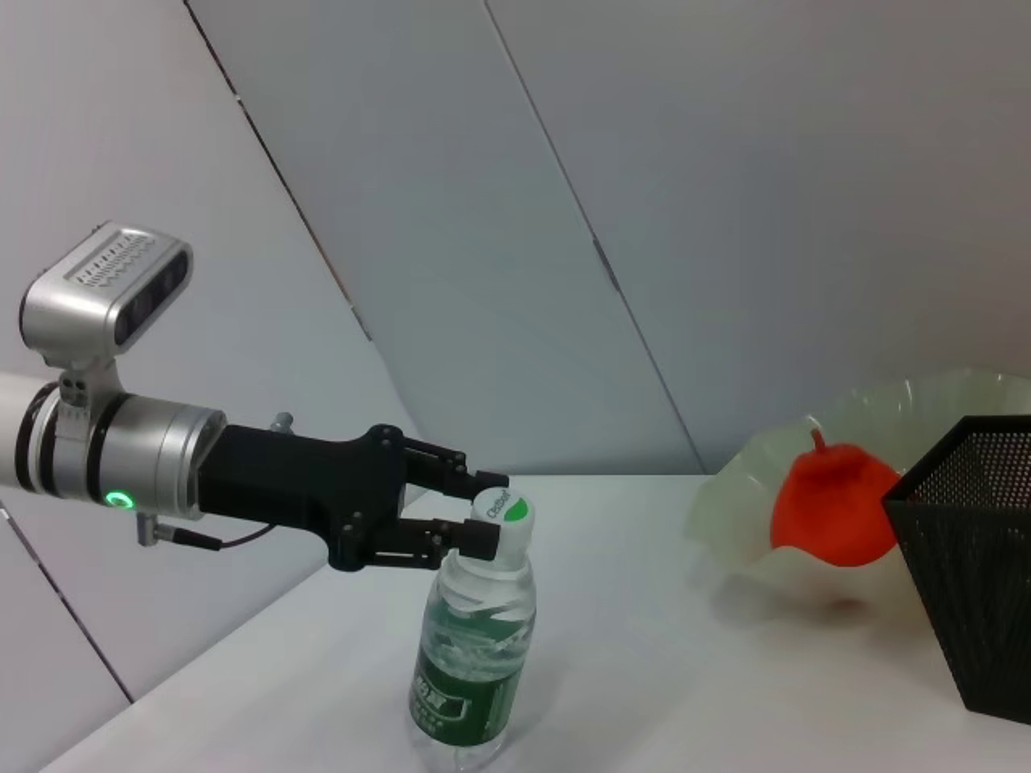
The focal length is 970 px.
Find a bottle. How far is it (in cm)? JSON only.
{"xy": [480, 604], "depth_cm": 48.8}
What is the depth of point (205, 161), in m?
1.010
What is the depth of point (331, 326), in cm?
108.7
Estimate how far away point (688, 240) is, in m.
0.721
